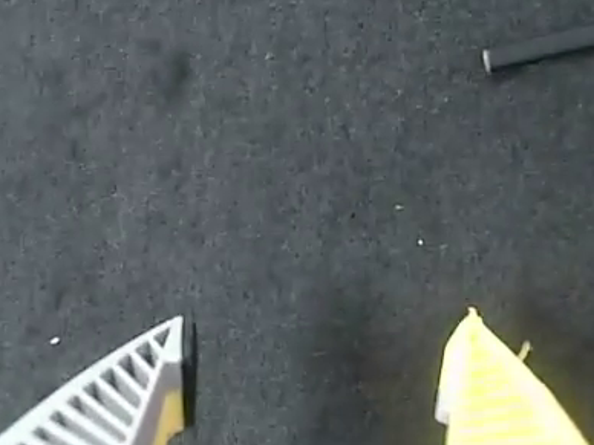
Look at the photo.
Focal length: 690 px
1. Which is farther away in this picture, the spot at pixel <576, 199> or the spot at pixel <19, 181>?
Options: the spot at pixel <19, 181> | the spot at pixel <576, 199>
the spot at pixel <19, 181>
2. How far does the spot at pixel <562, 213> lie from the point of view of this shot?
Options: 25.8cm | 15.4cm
15.4cm
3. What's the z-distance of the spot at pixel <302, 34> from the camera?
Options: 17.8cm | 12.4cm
17.8cm
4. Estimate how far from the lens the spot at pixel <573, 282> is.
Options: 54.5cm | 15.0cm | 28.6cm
15.0cm
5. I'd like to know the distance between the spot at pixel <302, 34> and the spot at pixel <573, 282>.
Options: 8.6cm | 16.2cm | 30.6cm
8.6cm
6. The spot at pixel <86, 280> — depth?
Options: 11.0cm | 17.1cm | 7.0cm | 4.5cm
17.1cm
